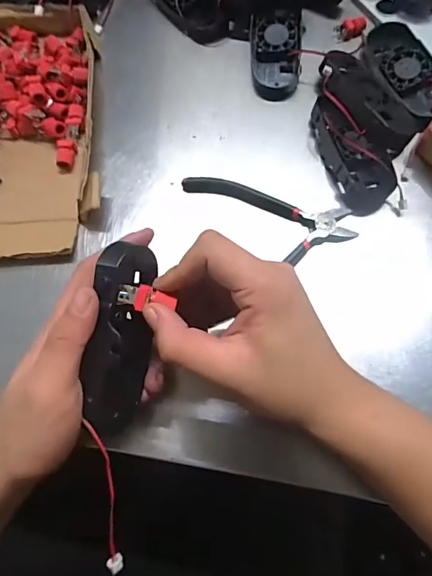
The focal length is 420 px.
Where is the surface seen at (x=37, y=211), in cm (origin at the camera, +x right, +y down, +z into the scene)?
(-16.5, -7.3, 39.7)

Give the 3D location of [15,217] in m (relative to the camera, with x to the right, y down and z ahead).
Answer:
(-0.183, -0.066, 0.392)

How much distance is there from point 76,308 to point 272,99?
0.965 feet

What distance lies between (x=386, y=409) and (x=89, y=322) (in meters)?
0.17

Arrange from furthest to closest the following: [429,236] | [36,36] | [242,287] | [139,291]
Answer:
1. [36,36]
2. [429,236]
3. [139,291]
4. [242,287]

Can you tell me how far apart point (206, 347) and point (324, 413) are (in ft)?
0.24

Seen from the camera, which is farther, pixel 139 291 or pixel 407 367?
pixel 407 367

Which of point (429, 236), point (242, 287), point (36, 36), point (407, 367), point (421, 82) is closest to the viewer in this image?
point (242, 287)

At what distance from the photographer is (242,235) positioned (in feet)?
1.72

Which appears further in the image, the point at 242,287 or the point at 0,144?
the point at 0,144

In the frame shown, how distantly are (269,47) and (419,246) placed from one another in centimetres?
23.8

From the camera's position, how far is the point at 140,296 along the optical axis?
246 millimetres

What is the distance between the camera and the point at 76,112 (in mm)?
387

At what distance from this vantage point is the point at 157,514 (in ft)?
1.48

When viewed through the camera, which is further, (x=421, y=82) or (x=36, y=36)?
(x=36, y=36)

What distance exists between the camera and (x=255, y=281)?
0.719 ft

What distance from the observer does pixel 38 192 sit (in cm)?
39.7

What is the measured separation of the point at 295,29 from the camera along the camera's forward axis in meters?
0.39

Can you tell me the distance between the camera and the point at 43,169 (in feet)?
1.31

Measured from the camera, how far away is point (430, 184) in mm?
360

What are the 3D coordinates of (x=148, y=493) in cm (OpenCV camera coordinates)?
(-6.9, 20.9, 45.3)

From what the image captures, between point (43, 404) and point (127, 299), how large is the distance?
6.8 cm

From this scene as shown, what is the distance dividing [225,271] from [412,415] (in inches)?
5.57
